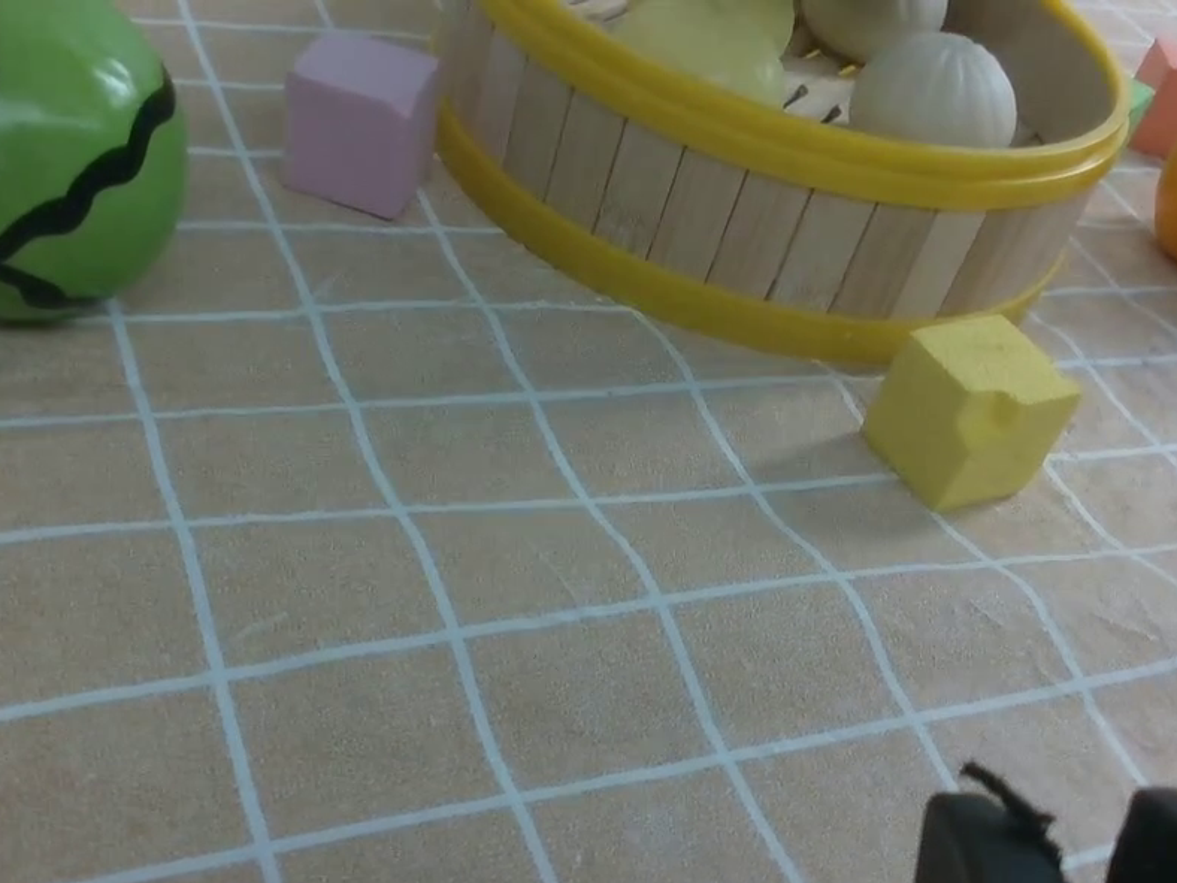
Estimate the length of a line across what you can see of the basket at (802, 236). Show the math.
Physical size ≈ 17.9 cm
Edge pixels: (457, 182), (1095, 182)
Size in the image = 1095 - 457 = 638 px
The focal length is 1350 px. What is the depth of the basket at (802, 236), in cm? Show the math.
Distance from the camera = focal length × physical size / size in the image = 1350 × 17.9 / 638 = 37.9 cm
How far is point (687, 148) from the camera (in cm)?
34.6
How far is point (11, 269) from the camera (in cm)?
27.7
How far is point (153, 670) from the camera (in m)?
0.25
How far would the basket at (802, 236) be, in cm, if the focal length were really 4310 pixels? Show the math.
Distance from the camera = focal length × physical size / size in the image = 4310 × 17.9 / 638 = 120.9 cm
